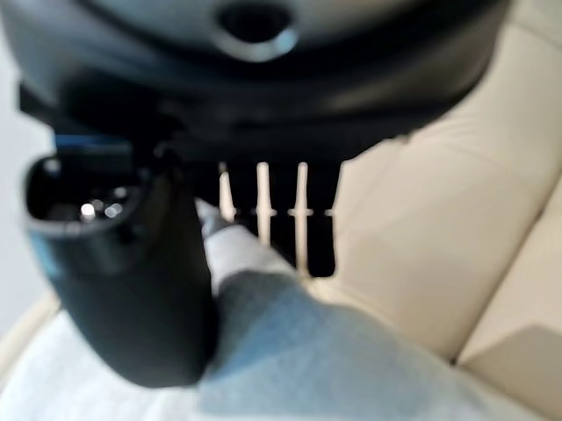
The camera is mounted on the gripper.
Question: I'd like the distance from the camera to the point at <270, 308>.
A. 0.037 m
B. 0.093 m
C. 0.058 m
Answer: B. 0.093 m

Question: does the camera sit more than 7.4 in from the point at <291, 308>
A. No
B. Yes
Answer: A. No

